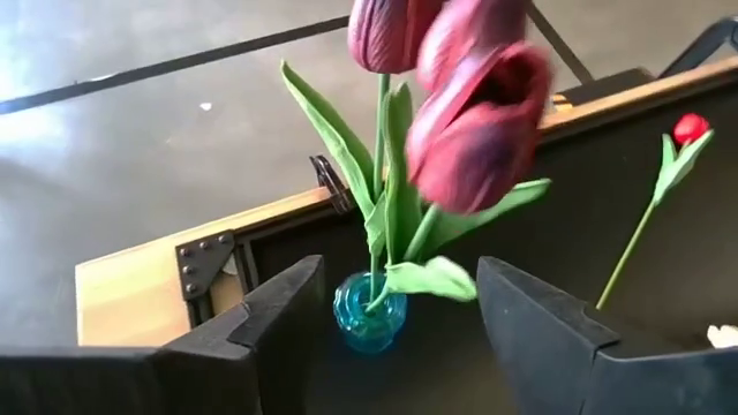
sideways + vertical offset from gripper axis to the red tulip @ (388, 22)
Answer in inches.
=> Go 0.2in left and 2.9in up.
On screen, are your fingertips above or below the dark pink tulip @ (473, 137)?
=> The fingertips appear below the dark pink tulip @ (473, 137) in the frame.
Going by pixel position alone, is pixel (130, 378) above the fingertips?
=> No.
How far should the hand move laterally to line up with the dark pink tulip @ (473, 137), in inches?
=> Looks like 0.7in right.
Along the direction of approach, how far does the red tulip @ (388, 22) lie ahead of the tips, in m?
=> Around 0.045m forward.
